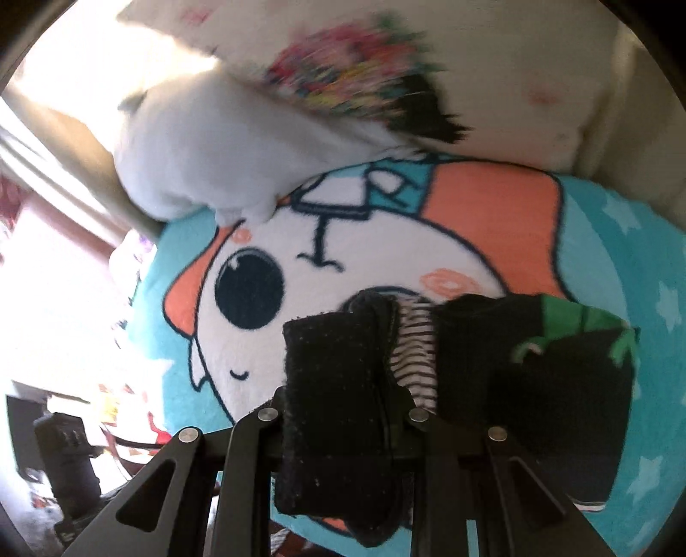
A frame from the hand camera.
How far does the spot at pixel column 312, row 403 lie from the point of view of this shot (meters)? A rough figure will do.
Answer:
0.08 meters
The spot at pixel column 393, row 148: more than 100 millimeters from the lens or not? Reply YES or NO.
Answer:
YES
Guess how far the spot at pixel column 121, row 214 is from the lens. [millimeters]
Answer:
357 millimeters
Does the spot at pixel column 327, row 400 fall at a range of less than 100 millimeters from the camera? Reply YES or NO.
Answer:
YES
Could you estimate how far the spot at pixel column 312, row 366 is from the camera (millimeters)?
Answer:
91 millimeters
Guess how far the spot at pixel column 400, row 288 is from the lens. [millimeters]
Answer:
215 millimeters
